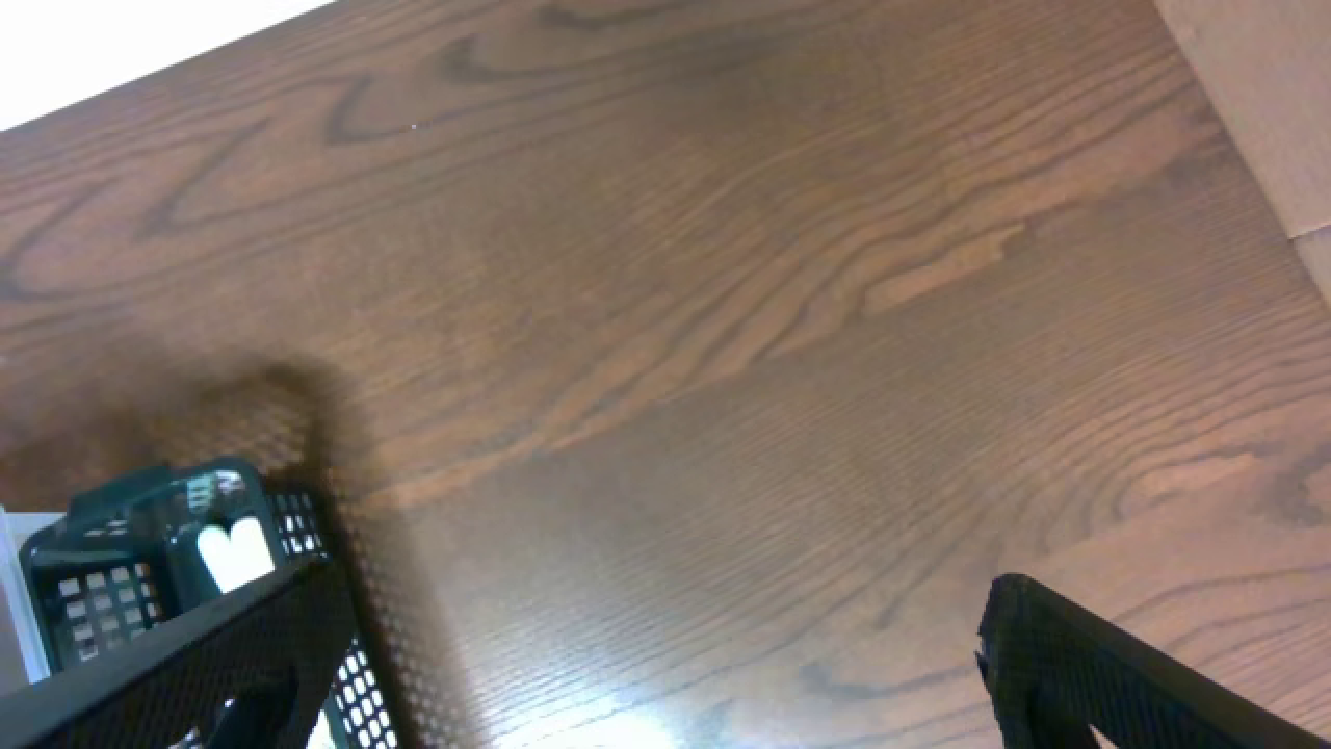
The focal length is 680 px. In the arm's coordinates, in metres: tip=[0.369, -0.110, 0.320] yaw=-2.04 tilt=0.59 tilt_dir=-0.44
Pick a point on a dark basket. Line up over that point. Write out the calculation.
Dark basket: pixel (117, 575)
Where the gripper would land: (672, 513)
Gap right in the picture ~ -0.316 m
Gap up in the picture ~ -0.037 m
Picture right, in the arm's axes = (cos(yaw), sin(yaw)) = (cos(-2.04), sin(-2.04)) = (-0.452, -0.892)
Picture up, in the arm's axes = (-sin(yaw), cos(yaw)) = (0.892, -0.452)
Move = gap right * picture right + gap up * picture up = -0.316 * (-0.452, -0.892) + (-0.037) * (0.892, -0.452) = (0.110, 0.299) m
New position = tip + move = (0.369, -0.110) + (0.110, 0.299) = (0.479, 0.189) m
Length of the move = sqrt(0.110**2 + 0.299**2) = 0.319 m
Lined up to begin with (within 0.02 m)? 0.319 >= 0.02, so no
